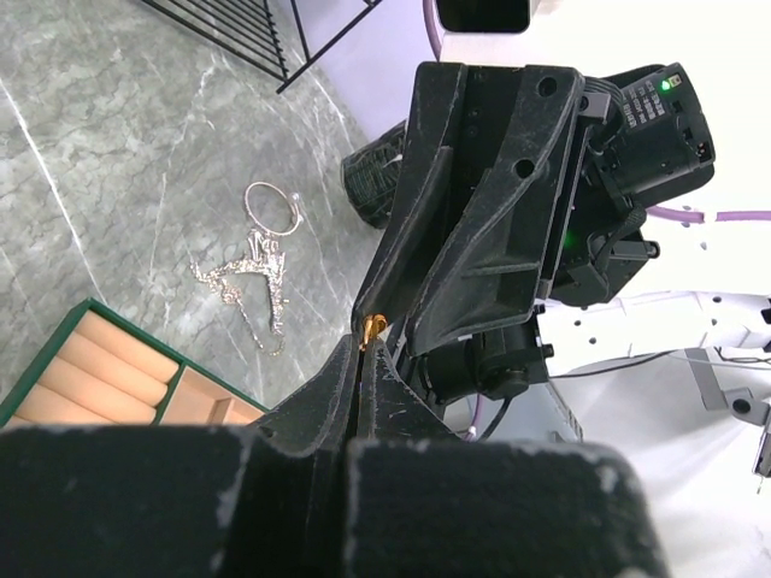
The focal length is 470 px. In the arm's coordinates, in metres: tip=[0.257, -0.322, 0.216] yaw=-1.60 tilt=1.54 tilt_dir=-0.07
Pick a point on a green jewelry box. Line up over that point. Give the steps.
Green jewelry box: at (100, 372)
Going straight down, the gripper lands at: (83, 462)
Offset right in the picture ≈ -0.015 m (as if seen from straight overhead; perspective puts the point's pixel right of the landing spot)
Offset up in the picture ≈ 0.042 m
Picture right, in the arm's axes = (cos(yaw), sin(yaw)) = (cos(-1.60), sin(-1.60)) = (-0.029, -1.000)
Picture up, in the arm's axes = (-sin(yaw), cos(yaw)) = (1.000, -0.029)
Move = offset right · picture right + offset up · picture up = -0.015 · (-0.029, -1.000) + 0.042 · (1.000, -0.029) = (0.042, 0.014) m
Goal = tip + move = (0.257, -0.322) + (0.042, 0.014) = (0.299, -0.308) m
Length of the move = √(0.042² + 0.014²) = 0.044 m
Already lined up (within 0.02 m)? 0.044 ≥ 0.02, so no
